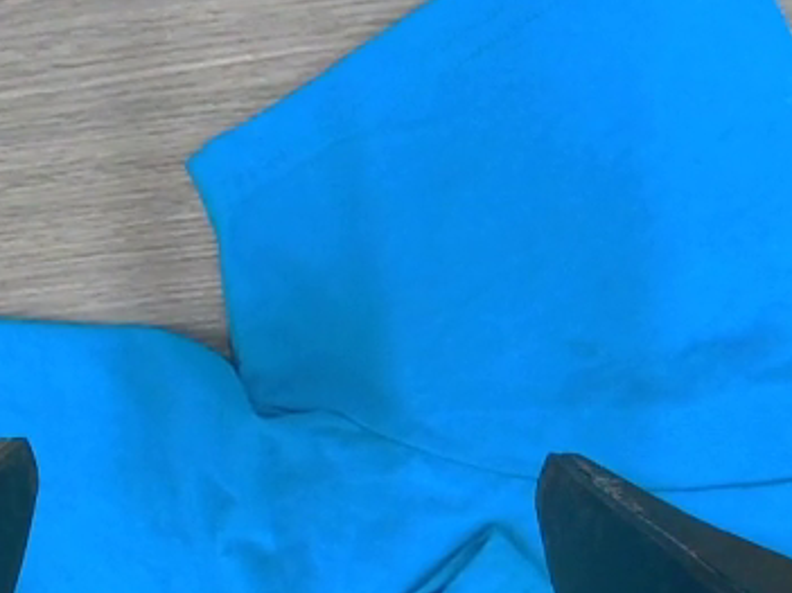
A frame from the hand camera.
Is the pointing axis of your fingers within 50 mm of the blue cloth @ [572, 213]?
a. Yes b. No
b
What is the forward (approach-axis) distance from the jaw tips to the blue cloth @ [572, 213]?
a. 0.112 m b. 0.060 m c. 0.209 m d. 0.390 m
a
